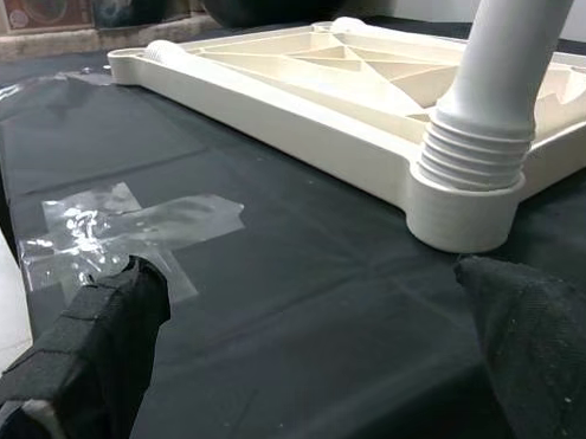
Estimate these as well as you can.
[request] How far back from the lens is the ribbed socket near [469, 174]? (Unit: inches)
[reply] Maybe 8.5 in.
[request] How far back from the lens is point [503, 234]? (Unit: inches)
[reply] Maybe 9.1 in.
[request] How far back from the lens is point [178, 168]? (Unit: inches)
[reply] Maybe 13.2 in.
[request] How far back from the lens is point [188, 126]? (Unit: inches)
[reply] Maybe 16.2 in.
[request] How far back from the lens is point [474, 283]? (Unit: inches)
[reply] Maybe 3.9 in.
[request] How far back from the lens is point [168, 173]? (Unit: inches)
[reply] Maybe 12.9 in.
